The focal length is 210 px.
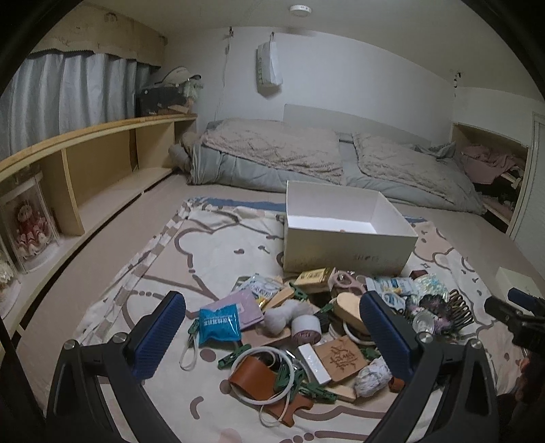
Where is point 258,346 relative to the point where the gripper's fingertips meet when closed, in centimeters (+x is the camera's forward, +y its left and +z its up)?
(13.4, 1.7, -12.4)

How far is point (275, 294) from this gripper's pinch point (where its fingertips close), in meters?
0.231

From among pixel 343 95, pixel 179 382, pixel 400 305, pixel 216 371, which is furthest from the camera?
pixel 343 95

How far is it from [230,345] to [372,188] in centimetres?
95.6

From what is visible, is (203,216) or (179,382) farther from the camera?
(203,216)

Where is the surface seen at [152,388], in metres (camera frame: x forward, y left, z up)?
(0.181, 0.153, -0.200)

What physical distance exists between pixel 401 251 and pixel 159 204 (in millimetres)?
751

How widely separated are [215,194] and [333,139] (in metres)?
0.730

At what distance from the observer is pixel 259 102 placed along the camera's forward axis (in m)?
1.119

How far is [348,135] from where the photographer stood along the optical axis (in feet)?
3.780

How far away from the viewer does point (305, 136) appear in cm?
103.1

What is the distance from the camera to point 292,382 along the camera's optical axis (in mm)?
204

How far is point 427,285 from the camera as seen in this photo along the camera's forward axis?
35.9 cm

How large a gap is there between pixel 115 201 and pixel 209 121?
85.9cm

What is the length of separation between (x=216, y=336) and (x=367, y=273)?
35.3cm

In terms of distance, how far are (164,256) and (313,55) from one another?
1363 millimetres

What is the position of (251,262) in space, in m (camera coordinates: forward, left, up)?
(0.470, 0.042, -0.065)

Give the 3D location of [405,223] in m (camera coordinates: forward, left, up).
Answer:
(0.446, -0.336, 0.025)

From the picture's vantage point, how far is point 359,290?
0.362m

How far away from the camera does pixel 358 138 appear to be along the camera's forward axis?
109.6cm

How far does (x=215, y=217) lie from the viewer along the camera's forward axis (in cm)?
58.7

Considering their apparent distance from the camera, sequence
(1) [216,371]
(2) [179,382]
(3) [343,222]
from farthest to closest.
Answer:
(3) [343,222] → (1) [216,371] → (2) [179,382]

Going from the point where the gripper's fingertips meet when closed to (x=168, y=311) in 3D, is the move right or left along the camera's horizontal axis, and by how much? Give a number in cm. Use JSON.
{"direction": "left", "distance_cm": 4.9}

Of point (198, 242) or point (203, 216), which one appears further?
point (203, 216)

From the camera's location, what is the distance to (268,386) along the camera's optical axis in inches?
8.22

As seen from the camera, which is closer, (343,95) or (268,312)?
(268,312)

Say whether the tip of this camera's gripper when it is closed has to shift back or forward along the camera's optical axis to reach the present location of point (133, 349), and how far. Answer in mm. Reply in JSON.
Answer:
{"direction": "back", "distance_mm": 72}
